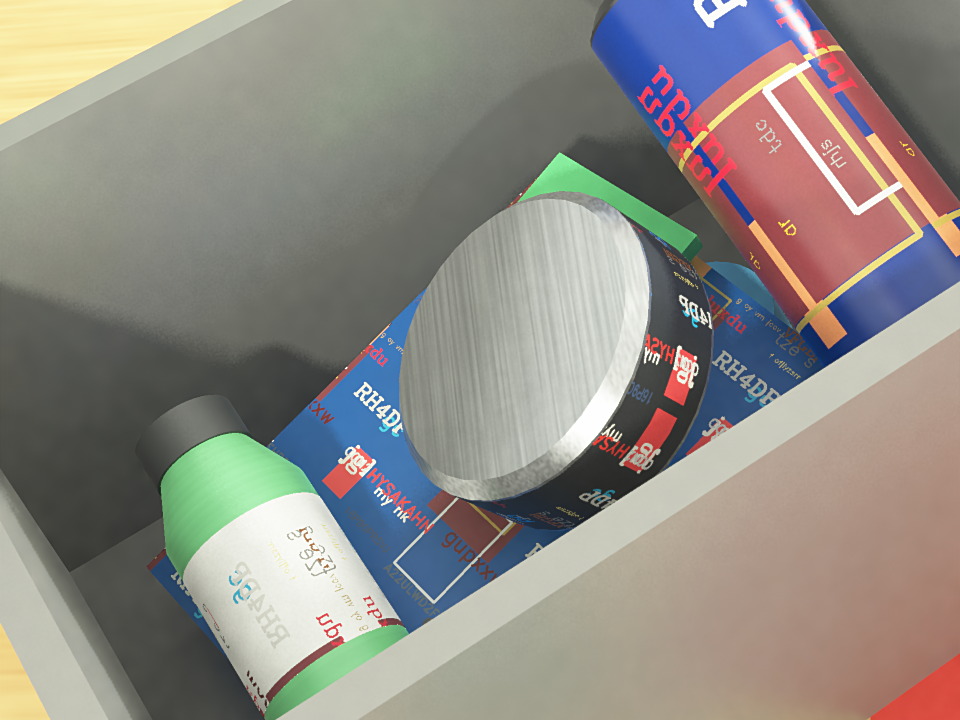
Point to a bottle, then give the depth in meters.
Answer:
(262, 557), 0.415 meters

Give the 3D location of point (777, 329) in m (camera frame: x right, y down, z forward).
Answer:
(0.084, -0.009, 0.455)

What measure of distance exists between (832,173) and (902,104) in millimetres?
98

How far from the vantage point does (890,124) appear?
0.41 meters

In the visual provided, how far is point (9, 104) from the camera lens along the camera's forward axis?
2.247 feet

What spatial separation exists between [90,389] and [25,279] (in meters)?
0.05

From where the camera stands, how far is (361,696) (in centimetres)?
30.3

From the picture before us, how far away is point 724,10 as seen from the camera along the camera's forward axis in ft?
1.36

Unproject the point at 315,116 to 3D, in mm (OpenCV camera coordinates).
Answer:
(-47, -70, 463)

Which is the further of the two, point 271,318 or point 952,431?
point 271,318

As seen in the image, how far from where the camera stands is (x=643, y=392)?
0.39m

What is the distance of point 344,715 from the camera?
30.1 cm

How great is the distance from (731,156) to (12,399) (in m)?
0.22

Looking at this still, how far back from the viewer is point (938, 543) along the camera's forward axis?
408 mm

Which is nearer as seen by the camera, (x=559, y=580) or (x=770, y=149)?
(x=559, y=580)

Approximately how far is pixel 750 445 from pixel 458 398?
0.361ft

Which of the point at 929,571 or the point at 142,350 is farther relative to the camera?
the point at 142,350

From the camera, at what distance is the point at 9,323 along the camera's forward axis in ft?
1.47
